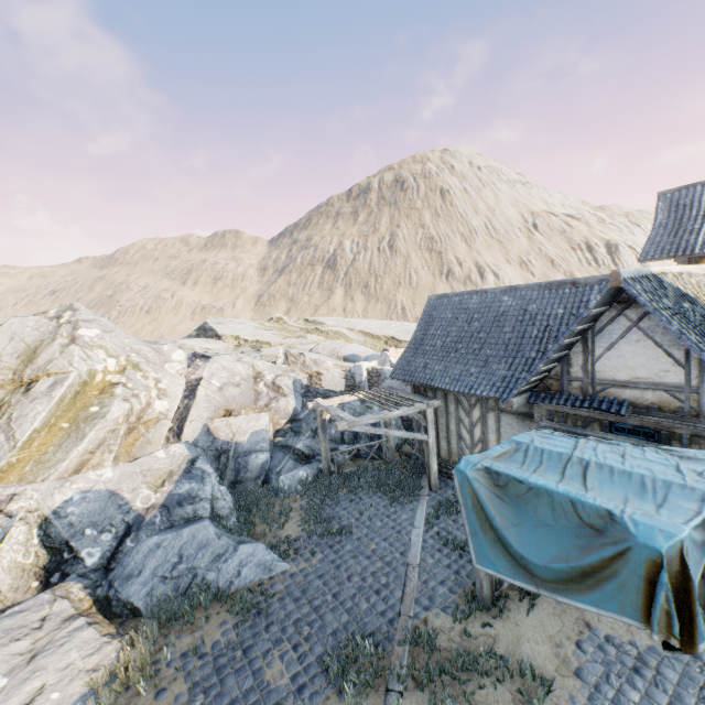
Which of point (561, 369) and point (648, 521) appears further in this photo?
point (561, 369)

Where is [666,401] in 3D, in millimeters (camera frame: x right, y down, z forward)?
(6298, 982, 7059)

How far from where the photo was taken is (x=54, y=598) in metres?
7.79

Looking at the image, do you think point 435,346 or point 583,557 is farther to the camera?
point 435,346

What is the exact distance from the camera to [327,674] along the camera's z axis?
6.13m

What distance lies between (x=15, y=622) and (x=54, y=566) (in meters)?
1.92

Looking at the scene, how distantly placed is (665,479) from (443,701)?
4.83m

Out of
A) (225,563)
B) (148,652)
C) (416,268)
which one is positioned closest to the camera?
(148,652)

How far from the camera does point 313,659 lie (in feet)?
21.1

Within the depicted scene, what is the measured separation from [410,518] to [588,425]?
539 cm

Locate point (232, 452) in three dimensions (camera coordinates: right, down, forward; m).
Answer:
(-4.76, 3.97, 14.03)

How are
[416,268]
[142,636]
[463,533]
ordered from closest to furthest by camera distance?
[142,636] → [463,533] → [416,268]

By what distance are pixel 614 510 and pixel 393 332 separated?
26638mm

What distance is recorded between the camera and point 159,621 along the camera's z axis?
7.58 metres

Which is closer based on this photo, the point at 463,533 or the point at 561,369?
the point at 561,369

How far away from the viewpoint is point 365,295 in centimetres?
6794

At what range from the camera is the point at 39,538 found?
9.13 meters

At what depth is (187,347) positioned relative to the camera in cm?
2383

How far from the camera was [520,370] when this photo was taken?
9.97 metres

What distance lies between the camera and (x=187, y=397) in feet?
49.4

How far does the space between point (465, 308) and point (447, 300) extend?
1.10 m

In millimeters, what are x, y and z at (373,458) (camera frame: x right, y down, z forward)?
(887, 4392, 14562)

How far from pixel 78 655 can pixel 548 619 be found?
891cm
